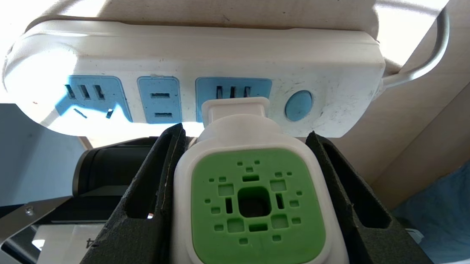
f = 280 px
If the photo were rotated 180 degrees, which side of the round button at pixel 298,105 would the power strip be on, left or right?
right
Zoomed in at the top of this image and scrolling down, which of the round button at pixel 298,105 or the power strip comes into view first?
the power strip
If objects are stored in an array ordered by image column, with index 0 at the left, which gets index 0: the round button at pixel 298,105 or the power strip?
the power strip
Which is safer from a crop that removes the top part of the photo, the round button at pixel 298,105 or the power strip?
the round button
